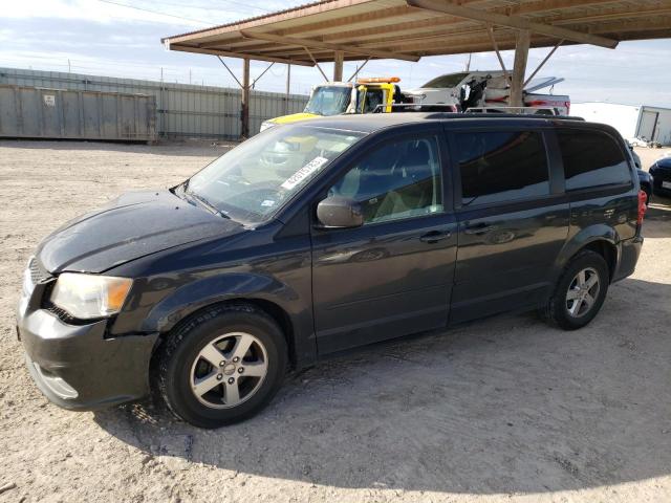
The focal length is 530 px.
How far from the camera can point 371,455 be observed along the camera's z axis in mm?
2830

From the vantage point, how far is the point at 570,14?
1155 centimetres

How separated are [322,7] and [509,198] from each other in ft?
35.7

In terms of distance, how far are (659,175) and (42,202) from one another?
11.7m

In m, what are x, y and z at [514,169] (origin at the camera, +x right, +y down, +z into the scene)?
(1.34, -0.62, 3.97)

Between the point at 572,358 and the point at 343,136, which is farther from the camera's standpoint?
the point at 572,358

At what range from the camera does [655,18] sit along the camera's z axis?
11.7m

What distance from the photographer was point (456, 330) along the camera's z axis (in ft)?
14.1

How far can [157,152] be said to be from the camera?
19078 mm

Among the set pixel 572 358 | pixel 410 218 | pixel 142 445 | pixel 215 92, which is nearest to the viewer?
pixel 142 445

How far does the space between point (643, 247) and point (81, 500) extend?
25.6ft

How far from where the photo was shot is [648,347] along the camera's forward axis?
438cm

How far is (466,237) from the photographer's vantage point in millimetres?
3605

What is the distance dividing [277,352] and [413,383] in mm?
1072

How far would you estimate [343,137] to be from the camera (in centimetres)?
345

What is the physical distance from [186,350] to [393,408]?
1334 millimetres

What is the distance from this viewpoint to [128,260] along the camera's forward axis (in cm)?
271

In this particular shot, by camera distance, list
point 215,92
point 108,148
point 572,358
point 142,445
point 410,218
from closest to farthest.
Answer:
point 142,445
point 410,218
point 572,358
point 108,148
point 215,92

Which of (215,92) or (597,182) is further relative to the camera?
(215,92)

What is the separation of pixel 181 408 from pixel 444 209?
205 centimetres

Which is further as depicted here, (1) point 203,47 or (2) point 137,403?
(1) point 203,47

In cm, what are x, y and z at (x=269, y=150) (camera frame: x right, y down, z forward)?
(-48, -74, 387)

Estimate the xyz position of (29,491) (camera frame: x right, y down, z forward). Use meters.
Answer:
(-1.42, 1.12, 2.45)
